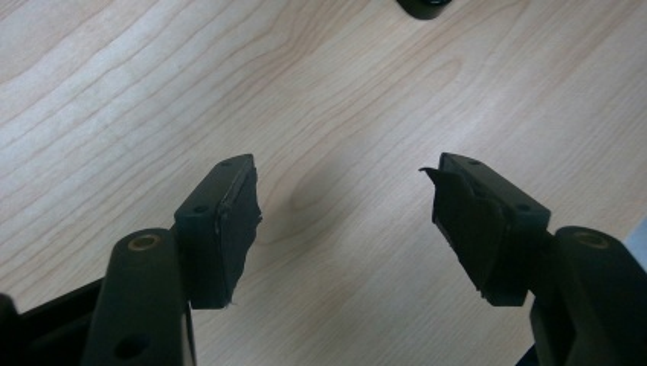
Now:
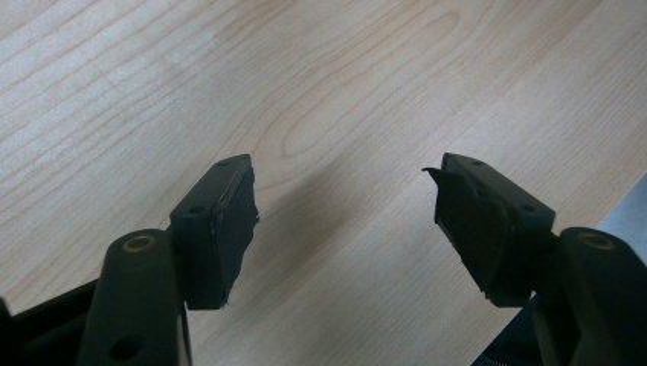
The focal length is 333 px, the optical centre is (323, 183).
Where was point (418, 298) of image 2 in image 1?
[427, 341]
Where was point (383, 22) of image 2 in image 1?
[387, 73]
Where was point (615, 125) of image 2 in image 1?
[621, 162]
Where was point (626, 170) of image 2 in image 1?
[633, 206]
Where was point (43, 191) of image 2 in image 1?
[66, 254]
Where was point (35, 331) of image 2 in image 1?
on the gripper
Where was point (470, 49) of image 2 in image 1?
[473, 95]
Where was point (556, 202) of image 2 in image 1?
hidden
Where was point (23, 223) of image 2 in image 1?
[49, 285]
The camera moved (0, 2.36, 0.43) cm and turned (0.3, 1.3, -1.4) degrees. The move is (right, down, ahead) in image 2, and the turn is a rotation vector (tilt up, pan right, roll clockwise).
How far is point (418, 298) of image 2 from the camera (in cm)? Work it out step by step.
In image 1: (427, 341)
Lens distortion: small
With the camera's turn undone = (427, 341) rotated by (-0.3, -1.3, 1.4) degrees = (415, 344)
Parallax in y = 344 − 298 = 46 px
Pixels from centre = 344 − 183 = 161 px
Depth = (focal length × move down − pixels from centre × move ahead) / parallax = (333 × 2.36 − 161 × 0.43) / 46 = (785.88 − 69.23) / 46 = 716.65 / 46 = 15.6 cm
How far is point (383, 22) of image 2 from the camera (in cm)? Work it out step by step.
In image 1: (387, 73)
Lens distortion: small
With the camera's turn undone = (387, 73) rotated by (-0.3, -1.3, 1.4) degrees = (382, 77)
Parallax in y = 77 − 22 = 55 px
Pixels from centre = 77 − 183 = -106 px
Depth = (focal length × move down − pixels from centre × move ahead) / parallax = (333 × 2.36 − (-106) × 0.43) / 55 = (785.88 − (-45.58)) / 55 = 831.46 / 55 = 15.1 cm
